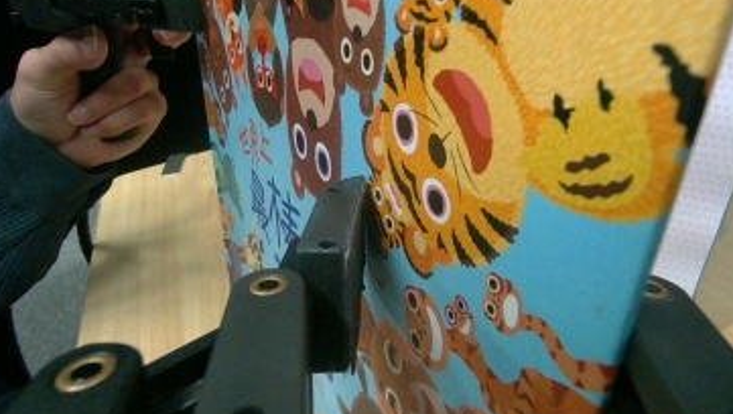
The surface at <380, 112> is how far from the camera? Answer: Maybe 8.6 cm.
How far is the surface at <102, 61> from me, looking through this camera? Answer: The camera is 26.2 cm from the surface at <102, 61>.
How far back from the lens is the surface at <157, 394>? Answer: It's 6.4 cm away.
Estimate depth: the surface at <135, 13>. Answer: Maybe 22.0 cm.
